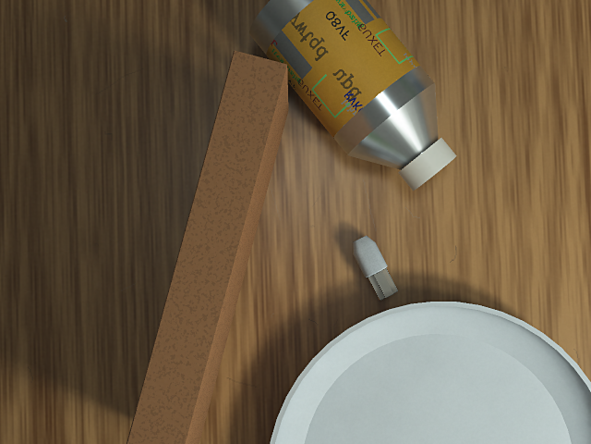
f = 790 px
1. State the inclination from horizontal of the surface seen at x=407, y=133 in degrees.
36
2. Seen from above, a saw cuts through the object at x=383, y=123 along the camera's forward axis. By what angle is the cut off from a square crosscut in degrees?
51
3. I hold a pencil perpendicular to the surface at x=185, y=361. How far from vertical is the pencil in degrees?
0
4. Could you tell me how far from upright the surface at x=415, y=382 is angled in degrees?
90
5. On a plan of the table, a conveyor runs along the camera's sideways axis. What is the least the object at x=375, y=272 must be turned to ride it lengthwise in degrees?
63
